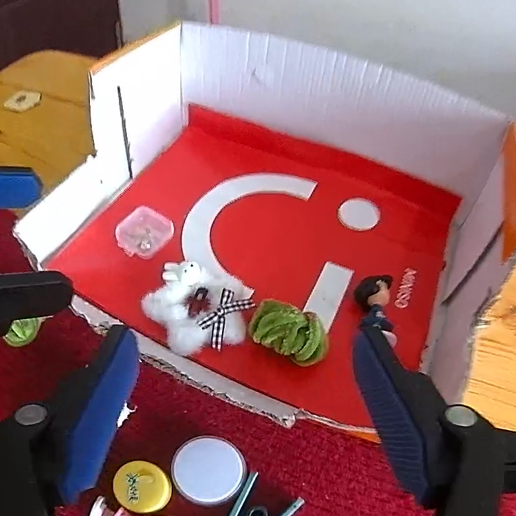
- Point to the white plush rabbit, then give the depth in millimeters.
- <190, 306>, 241 mm
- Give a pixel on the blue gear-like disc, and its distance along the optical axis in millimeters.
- not in frame
